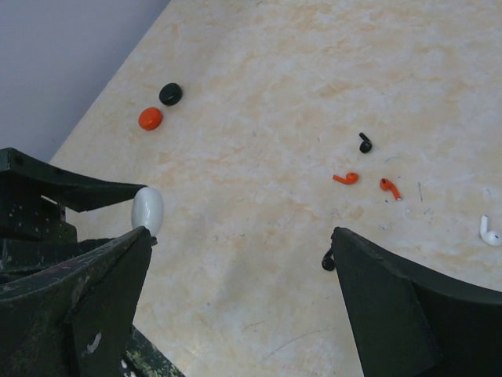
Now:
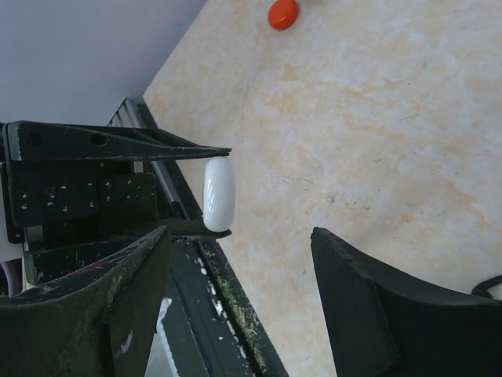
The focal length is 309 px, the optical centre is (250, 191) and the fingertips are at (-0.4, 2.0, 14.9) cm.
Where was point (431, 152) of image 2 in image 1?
[273, 184]
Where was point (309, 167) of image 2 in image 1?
[193, 220]
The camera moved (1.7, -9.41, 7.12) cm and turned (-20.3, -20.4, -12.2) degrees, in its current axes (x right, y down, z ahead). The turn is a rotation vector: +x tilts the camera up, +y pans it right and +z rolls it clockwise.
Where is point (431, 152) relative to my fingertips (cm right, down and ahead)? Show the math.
Match in image 1: (273, 184)
Lens distortion: small
Without the rotation = (273, 184) rotated by (20.3, 20.4, 12.2) degrees = (413, 81)
Disparity in y = 81 - 152 = -71 px
Pixels from centre = 81 - 191 = -110 px
Depth = (focal length * move down - pixels from centre * move ahead) / disparity = (309 * (-9.41) - (-110) * 7.12) / (-71) = (-2907.69 - (-783.2)) / (-71) = -2124.49 / (-71) = 29.9 cm
Right of the camera ~ 17.7 cm
Down from the camera ~ -3.8 cm
From the fingertips = (right, down, depth) - fingertips = (17.7, -3.8, 29.9) - (-0.4, 2.0, 14.9) = (18.1, -5.8, 15.0) cm
Between the fingers? no
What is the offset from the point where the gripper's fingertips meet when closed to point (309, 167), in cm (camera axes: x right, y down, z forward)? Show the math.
Match in image 1: (193, 220)
Lens distortion: small
Without the rotation = (193, 220) rotated by (20.3, 20.4, 12.2) degrees = (312, 107)
Disparity in y = 107 - 167 = -60 px
Pixels from centre = 107 - 191 = -84 px
Depth = (focal length * move down - pixels from centre * move ahead) / disparity = (309 * (-9.41) - (-84) * 7.12) / (-60) = (-2907.69 - (-598.08)) / (-60) = -2309.61 / (-60) = 38.5 cm
Right of the camera = (x - centre x) * depth / focal length = (309 - 250) * 38.5 / 309 = 7.4 cm
Down from the camera = (y - centre y) * depth / focal length = (167 - 191) * 38.5 / 309 = -3.0 cm
From the fingertips = (right, down, depth) - fingertips = (7.4, -3.0, 38.5) - (-0.4, 2.0, 14.9) = (7.8, -5.0, 23.6) cm
Between the fingers? no
